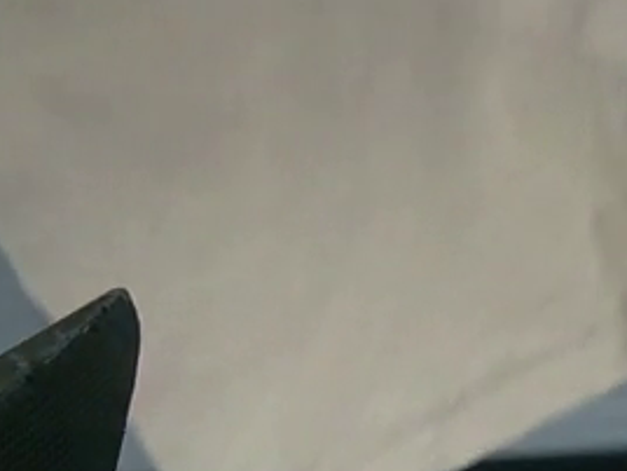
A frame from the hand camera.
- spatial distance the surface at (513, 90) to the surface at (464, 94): 1.5 cm
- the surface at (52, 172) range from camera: 26.6 cm
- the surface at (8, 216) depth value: 26.9 cm
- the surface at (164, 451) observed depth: 29.9 cm
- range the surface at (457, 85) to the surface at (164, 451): 14.6 cm
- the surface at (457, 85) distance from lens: 26.7 cm
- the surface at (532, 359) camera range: 30.1 cm
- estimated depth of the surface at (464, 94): 26.9 cm
